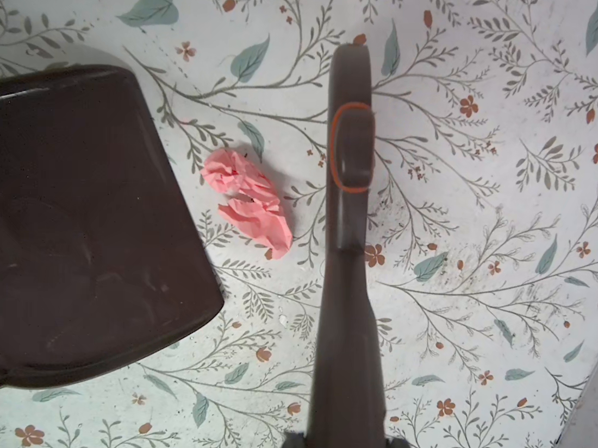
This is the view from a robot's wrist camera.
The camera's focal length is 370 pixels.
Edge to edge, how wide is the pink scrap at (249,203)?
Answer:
4.1 cm.
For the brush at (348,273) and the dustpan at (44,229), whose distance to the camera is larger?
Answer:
The dustpan.
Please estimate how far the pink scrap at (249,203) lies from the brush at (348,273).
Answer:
14.7 cm.
